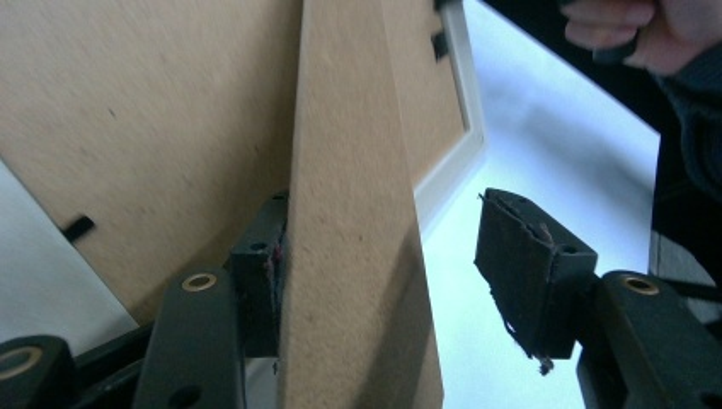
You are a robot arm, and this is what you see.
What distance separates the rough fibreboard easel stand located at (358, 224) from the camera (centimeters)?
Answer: ~8.6 centimeters
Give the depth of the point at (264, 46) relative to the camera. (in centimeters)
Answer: ~14.0 centimeters
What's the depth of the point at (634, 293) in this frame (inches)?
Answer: ~2.5 inches
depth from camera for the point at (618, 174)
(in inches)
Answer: ~13.6 inches
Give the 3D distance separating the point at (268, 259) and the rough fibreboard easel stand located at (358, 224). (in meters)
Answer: ~0.023 meters
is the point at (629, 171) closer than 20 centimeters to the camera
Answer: No
